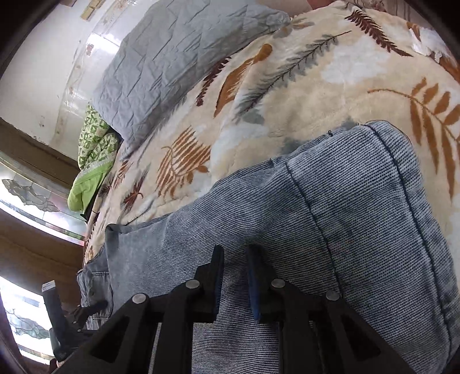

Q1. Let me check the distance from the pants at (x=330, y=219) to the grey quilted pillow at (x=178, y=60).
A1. 45.4 cm

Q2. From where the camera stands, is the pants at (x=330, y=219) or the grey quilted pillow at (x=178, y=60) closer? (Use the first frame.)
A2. The pants

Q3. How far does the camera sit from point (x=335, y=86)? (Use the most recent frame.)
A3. 12.6 cm

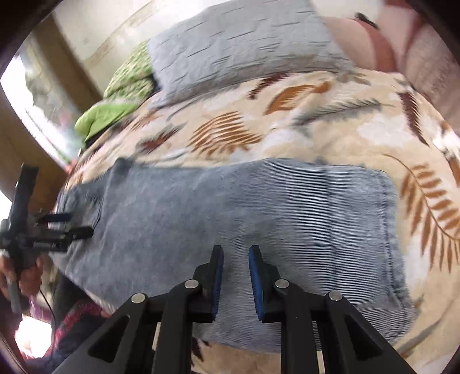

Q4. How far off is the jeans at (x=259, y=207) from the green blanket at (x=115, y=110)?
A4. 75.8 cm

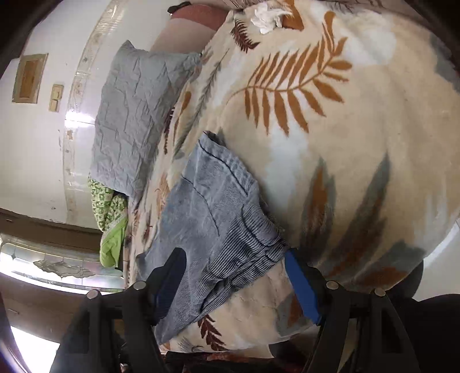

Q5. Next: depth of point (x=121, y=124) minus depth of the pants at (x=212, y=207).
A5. 31.8 cm

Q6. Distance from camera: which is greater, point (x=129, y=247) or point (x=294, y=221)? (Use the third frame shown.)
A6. Point (x=129, y=247)

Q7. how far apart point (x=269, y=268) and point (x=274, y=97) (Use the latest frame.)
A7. 15.8 cm

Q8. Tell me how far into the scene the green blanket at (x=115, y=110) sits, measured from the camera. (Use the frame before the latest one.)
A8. 54.5 cm

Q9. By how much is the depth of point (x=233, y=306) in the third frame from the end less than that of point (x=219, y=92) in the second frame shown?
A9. 31.1 cm

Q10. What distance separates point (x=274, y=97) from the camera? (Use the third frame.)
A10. 15.1 cm

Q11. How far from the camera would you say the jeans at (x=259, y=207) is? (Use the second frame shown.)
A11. 16.3 cm

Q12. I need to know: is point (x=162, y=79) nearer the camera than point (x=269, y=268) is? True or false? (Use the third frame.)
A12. False

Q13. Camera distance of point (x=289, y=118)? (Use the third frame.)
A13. 13.5 cm

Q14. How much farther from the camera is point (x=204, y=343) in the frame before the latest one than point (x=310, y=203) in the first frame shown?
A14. 3.9 cm

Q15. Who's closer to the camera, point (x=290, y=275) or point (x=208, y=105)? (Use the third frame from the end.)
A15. Point (x=290, y=275)

